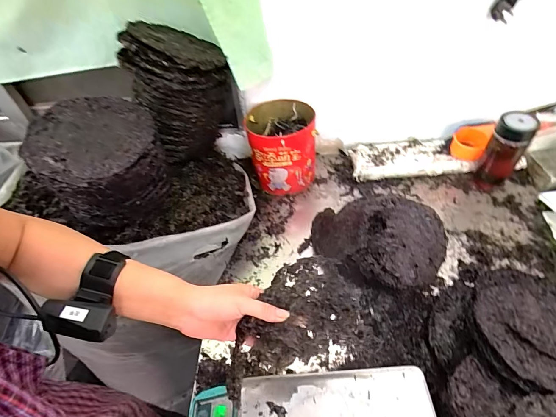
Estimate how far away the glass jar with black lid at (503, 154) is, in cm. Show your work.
Edges: (526, 112), (481, 187)
Real size ≈ 20.3 cm
Size in pixels = √((526 - 481)² + (187 - 112)²) = 87 px
Focal length ≈ 320 px
Distance from the camera = focal length × real size / size in pixels = 320 × 20.3 / 87 = 74.7 cm
